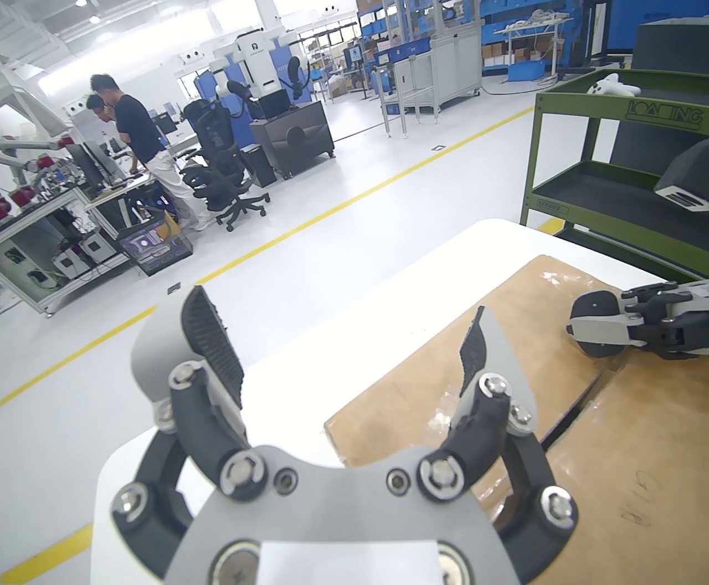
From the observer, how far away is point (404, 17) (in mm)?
3766

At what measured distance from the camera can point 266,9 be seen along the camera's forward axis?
3590 millimetres

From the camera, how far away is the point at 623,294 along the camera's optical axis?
225mm

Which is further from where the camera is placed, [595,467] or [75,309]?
[75,309]

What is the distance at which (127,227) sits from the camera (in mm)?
2325

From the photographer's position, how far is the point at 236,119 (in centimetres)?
338.3

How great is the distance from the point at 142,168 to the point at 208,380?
365.6 cm

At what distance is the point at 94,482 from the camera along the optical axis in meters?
1.084

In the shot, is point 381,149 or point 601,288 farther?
point 381,149

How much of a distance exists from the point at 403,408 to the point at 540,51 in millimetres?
5587

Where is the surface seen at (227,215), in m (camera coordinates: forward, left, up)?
(2.763, 1.222, 0.849)

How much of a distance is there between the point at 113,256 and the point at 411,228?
2905 millimetres

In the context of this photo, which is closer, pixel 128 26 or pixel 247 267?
pixel 247 267

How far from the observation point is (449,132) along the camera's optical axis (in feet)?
10.047

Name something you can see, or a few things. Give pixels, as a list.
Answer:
- box [637, 443]

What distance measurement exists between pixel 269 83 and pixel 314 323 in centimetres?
334.7

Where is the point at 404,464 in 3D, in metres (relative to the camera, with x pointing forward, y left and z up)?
(0.064, -0.015, -0.041)

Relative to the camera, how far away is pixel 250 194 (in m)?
3.218
